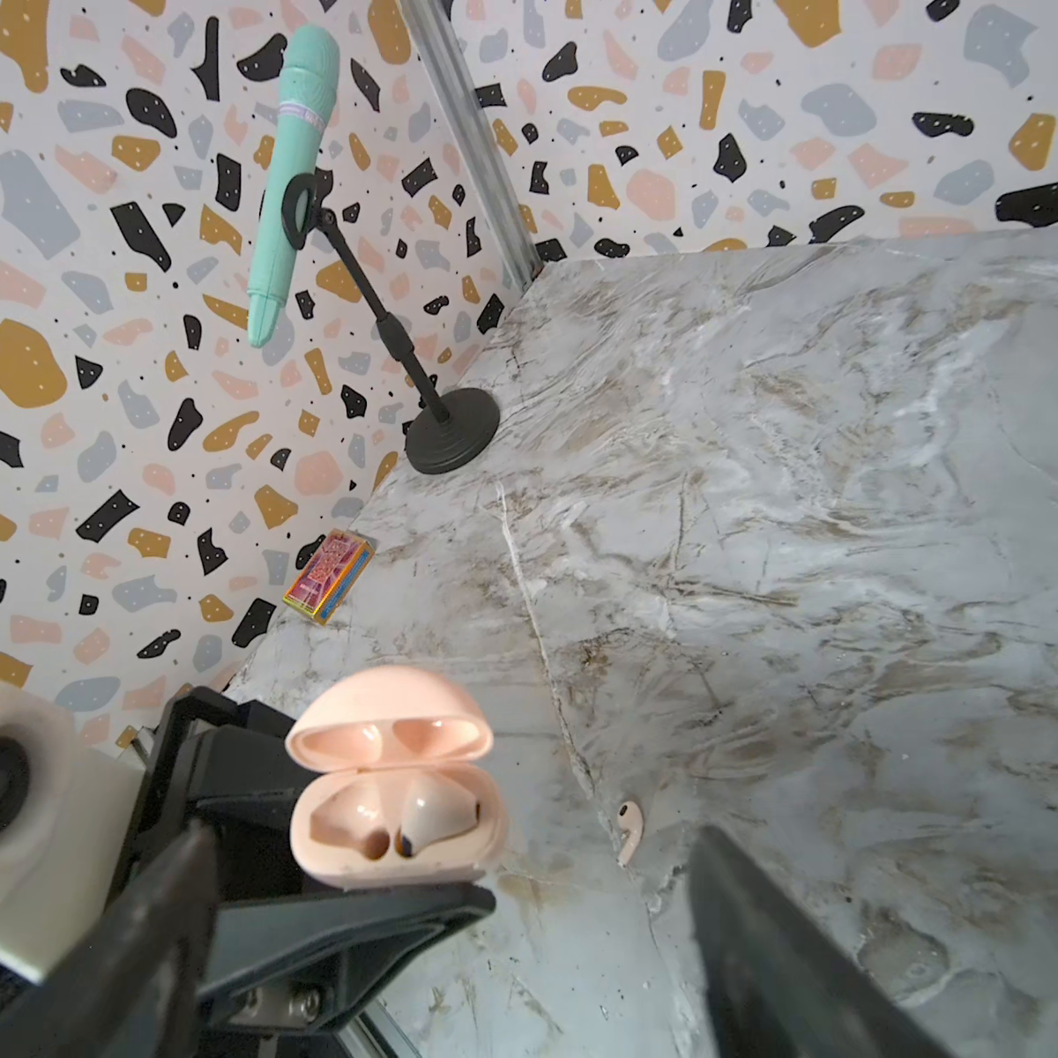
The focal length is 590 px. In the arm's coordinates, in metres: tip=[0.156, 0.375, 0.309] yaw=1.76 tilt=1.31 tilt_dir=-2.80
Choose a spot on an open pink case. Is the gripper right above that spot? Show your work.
Open pink case: at (352, 871)
Going straight down, the gripper lands: below the image
Gap right in the image: about -0.038 m
Gap up in the image: about 0.011 m
Image right, in the arm's axes = (cos(yaw), sin(yaw)) = (cos(1.76), sin(1.76)) = (-0.188, 0.982)
Image up, in the arm's axes = (-sin(yaw), cos(yaw)) = (-0.982, -0.188)
Move = gap right * image right + gap up * image up = -0.038 * (-0.188, 0.982) + 0.011 * (-0.982, -0.188) = (-0.004, -0.039) m
New position = tip + move = (0.156, 0.375) + (-0.004, -0.039) = (0.152, 0.336) m
Length of the move = sqrt((-0.004)^2 + (-0.039)^2) = 0.039 m
Lined up (within 0.02 m)? 0.039 >= 0.02, so no
